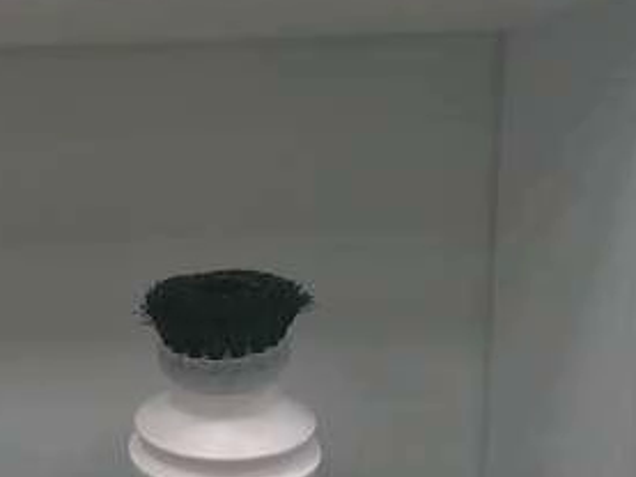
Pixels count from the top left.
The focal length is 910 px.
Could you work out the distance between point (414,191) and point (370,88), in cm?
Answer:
Roughly 2.9 centimeters in a straight line.
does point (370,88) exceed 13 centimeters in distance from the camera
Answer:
yes
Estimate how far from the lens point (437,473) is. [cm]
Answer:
It's roughly 25.8 centimeters from the lens.
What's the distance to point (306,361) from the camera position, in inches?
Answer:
Its depth is about 9.9 inches.
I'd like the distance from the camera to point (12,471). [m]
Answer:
0.242 meters from the camera.
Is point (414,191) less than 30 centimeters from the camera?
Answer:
yes
